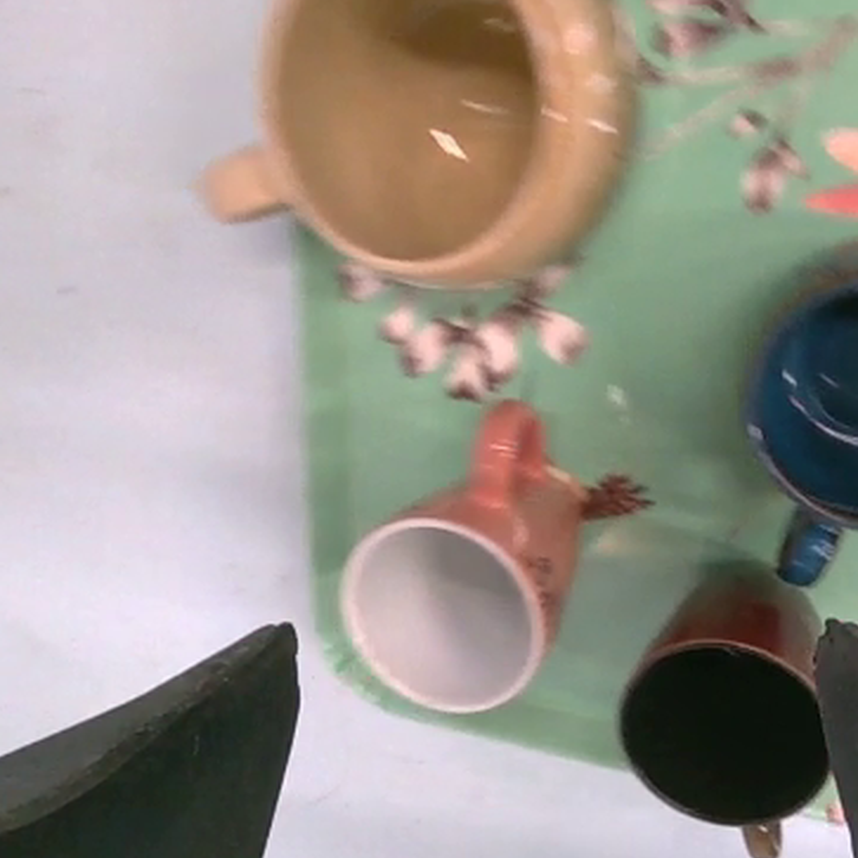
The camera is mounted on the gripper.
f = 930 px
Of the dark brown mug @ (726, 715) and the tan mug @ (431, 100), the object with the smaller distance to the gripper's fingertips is the dark brown mug.
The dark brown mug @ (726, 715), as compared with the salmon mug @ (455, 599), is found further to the right in the image.
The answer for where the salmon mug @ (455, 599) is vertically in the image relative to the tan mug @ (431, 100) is down.
